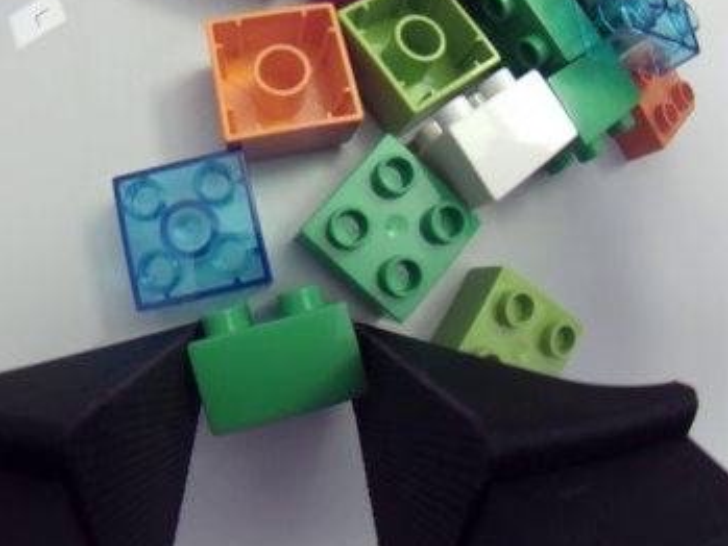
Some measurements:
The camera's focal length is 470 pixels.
> Has the hollow-side-up orange brick near (280, 73) got more than 0.05 meters of space between it and the camera? Yes or no?
Yes
> Give me the direct distance from the spot at pixel (497, 315) to the solid green four-stud brick near (391, 226). I need it in meters. Round it.
Around 0.03 meters.
> How far does the camera sit from the solid green four-stud brick near (391, 226)? I need it in meters. Round it.
The camera is 0.11 meters from the solid green four-stud brick near (391, 226).
> What's the range from the camera to the spot at pixel (666, 76)? I need it in meters. Round it.
Roughly 0.13 meters from the viewpoint.
> Checking: how far is the lime brick near (510, 319) from my camera right now? I need it in meters. Round it.
Roughly 0.11 meters from the viewpoint.
> Distance of the translucent blue brick near (186, 228) from the lens? I need it in meters. Round it.
Approximately 0.10 meters.
> I want to know how far the spot at pixel (645, 269) is from the camera. I need it in meters. Round it.
0.15 meters, roughly.
